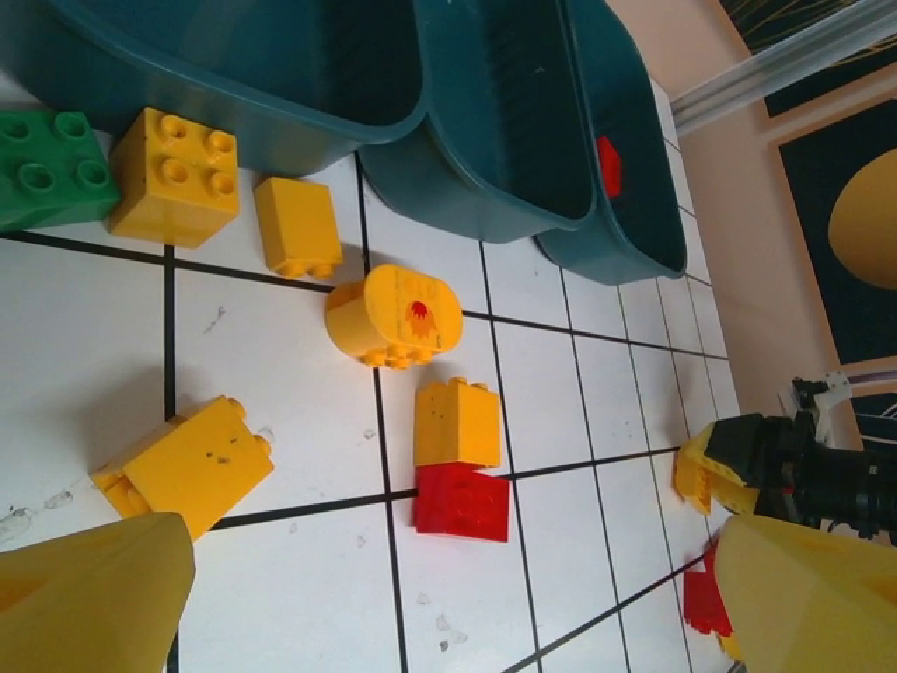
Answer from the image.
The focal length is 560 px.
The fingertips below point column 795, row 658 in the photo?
No
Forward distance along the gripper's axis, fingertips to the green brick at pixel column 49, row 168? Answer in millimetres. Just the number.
106
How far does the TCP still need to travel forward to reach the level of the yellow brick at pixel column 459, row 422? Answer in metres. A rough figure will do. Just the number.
0.15
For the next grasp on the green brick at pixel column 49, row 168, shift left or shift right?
left
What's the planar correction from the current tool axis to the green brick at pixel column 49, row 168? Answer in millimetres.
left by 124 and up by 44
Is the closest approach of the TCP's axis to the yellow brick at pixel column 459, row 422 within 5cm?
No
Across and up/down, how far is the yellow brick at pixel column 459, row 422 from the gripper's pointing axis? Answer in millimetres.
right by 4 and down by 82
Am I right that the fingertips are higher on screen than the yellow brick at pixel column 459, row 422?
No
